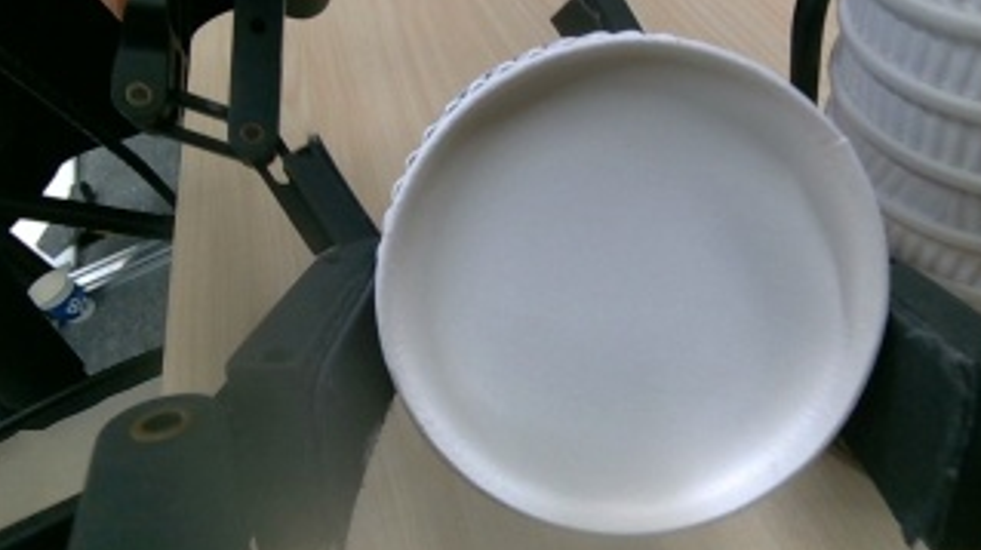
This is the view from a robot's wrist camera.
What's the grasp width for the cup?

around 59 mm

